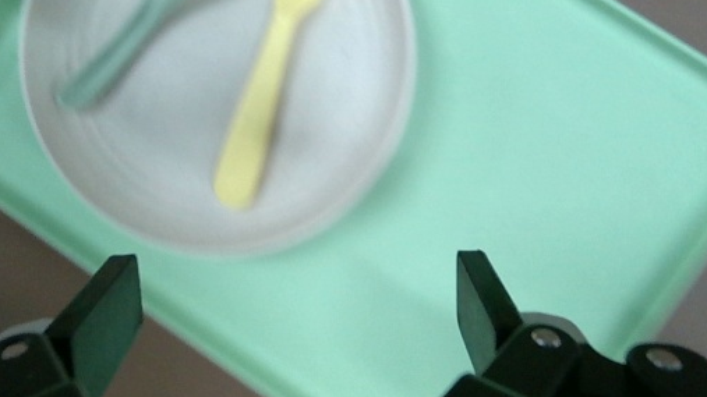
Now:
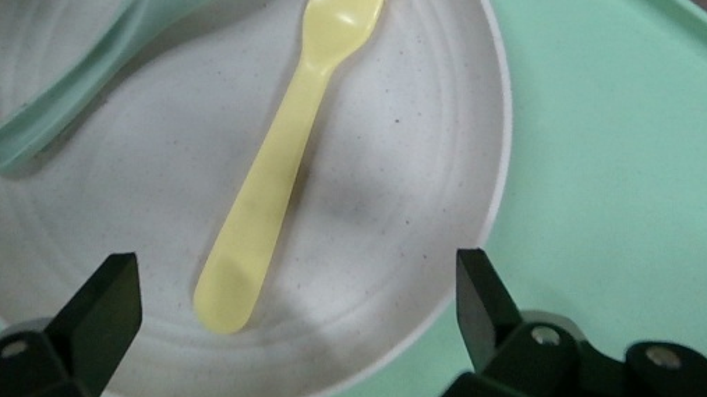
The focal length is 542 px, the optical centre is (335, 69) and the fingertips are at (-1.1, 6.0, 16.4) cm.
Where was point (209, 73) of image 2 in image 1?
[213, 29]
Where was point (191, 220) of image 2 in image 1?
[207, 133]
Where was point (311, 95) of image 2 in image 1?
[283, 40]
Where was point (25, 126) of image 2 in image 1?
[90, 76]
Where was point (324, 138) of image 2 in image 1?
[293, 69]
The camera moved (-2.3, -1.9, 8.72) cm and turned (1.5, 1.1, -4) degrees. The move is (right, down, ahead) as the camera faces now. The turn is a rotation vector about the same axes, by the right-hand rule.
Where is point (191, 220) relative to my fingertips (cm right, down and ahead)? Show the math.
In image 1: (207, 133)
Lens distortion: small
Corrected for the turn = (207, 133) rotated by (-1.5, -1.1, 4) degrees = (191, 138)
Disparity in y = 138 − 220 = -82 px
Pixels from centre = 138 − 69 = 69 px
Depth = (focal length × move down − pixels from centre × move ahead) ÷ disparity = (542 × (-1.9) − 69 × 8.72) ÷ (-82) = (-1029.8 − 601.68) ÷ (-82) = -1631.48 ÷ (-82) = 19.9 cm
Right of the camera = (x − centre x) × depth ÷ focal length = (191 − 335) × 19.9 ÷ 542 = -5.3 cm
Down from the camera = (y − centre y) × depth ÷ focal length = (220 − 69) × 19.9 ÷ 542 = 5.5 cm
From the fingertips = (right, down, depth) − fingertips = (-5.3, 5.5, 19.9) − (-1.1, 6.0, 16.4) = (-4.2, -0.5, 3.5) cm
Between the fingers? no
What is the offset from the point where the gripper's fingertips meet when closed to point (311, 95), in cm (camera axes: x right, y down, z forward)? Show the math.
In image 1: (283, 40)
Lens distortion: small
Corrected for the turn = (283, 40) rotated by (-1.5, -1.1, 4) degrees = (274, 50)
Disparity in y = 50 − 95 = -45 px
Pixels from centre = 50 − 69 = -19 px
Depth = (focal length × move down − pixels from centre × move ahead) ÷ disparity = (542 × (-1.9) − (-19) × 8.72) ÷ (-45) = (-1029.8 − (-165.68)) ÷ (-45) = -864.12 ÷ (-45) = 19.2 cm
Right of the camera = (x − centre x) × depth ÷ focal length = (311 − 335) × 19.2 ÷ 542 = -0.9 cm
Down from the camera = (y − centre y) × depth ÷ focal length = (95 − 69) × 19.2 ÷ 542 = 0.9 cm
From the fingertips = (right, down, depth) − fingertips = (-0.9, 0.9, 19.2) − (-1.1, 6.0, 16.4) = (0.2, -5.1, 2.8) cm
Between the fingers? no
